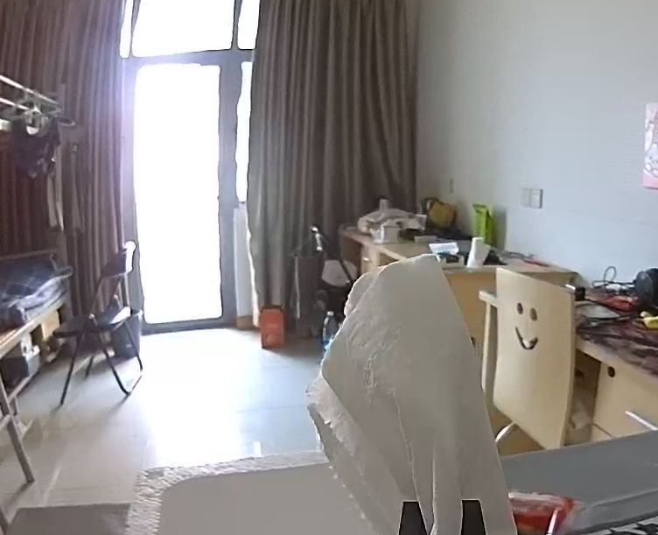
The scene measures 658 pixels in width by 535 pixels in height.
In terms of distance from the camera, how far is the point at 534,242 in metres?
2.291

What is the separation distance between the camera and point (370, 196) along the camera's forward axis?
382.8 cm

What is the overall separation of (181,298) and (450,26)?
2577 millimetres

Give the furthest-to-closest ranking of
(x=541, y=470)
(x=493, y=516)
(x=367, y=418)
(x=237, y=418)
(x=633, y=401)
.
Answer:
(x=237, y=418)
(x=633, y=401)
(x=541, y=470)
(x=367, y=418)
(x=493, y=516)

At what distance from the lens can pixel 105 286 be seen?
304.9 centimetres

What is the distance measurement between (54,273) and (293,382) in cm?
176.0

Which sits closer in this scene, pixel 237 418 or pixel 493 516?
pixel 493 516

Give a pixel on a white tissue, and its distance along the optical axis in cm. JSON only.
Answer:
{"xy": [409, 382], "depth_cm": 12.7}

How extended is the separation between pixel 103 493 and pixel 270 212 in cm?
230.4

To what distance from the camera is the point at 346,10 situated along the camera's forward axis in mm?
3613

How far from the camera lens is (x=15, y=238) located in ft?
11.094

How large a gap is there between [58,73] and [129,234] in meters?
1.308

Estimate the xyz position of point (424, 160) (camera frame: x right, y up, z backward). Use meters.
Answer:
(0.634, 0.748, -3.652)

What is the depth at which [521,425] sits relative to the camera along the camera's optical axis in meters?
1.324

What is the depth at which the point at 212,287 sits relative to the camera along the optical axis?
152.22 inches

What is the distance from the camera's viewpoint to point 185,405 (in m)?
2.582

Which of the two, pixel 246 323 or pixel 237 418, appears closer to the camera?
pixel 237 418

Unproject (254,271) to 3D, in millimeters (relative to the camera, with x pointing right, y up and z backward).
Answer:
(-518, -20, -3727)
